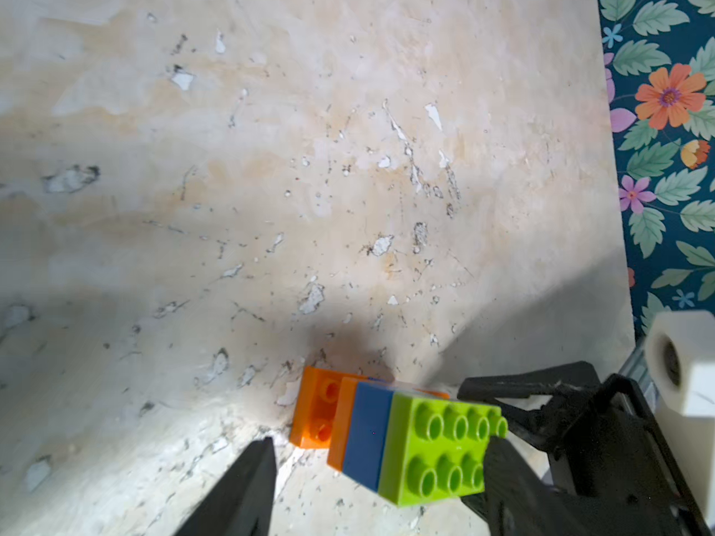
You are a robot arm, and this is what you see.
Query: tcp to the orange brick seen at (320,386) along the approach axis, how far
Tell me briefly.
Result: 6 cm along the approach axis.
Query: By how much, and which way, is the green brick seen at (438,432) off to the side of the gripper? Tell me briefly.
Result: 2 cm right, approximately.
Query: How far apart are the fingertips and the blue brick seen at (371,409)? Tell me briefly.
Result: 4 cm away.
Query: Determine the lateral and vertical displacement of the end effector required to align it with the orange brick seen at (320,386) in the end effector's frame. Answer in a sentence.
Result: It's 3 cm left and 4 cm down in the gripper's frame.
